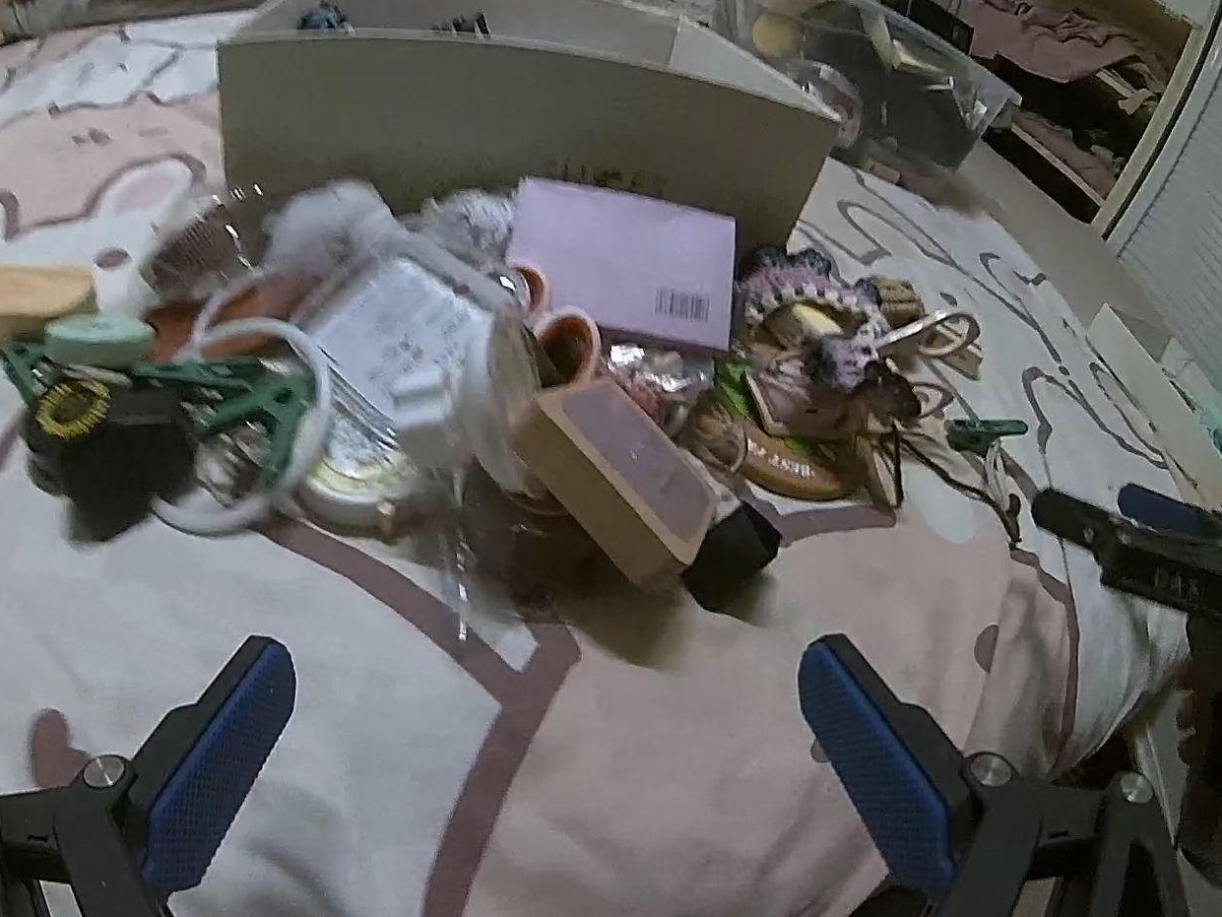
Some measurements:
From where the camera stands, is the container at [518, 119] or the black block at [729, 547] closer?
The black block

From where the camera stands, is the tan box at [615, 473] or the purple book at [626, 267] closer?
The tan box

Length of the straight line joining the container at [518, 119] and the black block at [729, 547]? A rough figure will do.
21 cm

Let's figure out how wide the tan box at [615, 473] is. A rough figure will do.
6 cm

